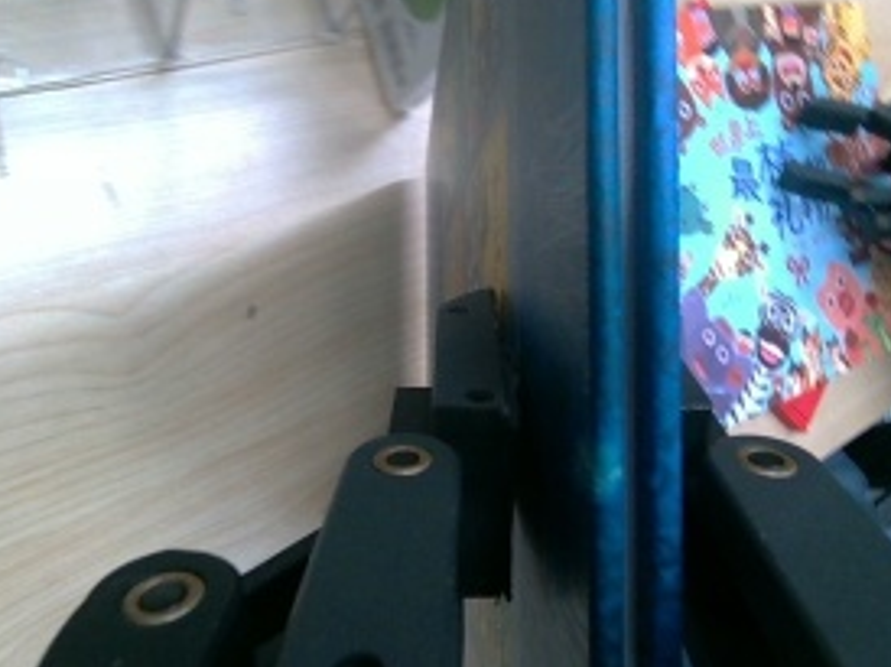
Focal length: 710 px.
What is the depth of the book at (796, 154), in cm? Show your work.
Physical size: about 26.6 cm
Endpoints: (794, 6), (801, 393)
Size in the image = sqrt((801 - 794)^2 + (393 - 6)^2) = 387 px
Depth = focal length * physical size / size in the image = 710 * 26.6 / 387 = 48.8 cm
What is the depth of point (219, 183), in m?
0.317
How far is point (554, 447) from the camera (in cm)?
7.6
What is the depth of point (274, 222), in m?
0.328
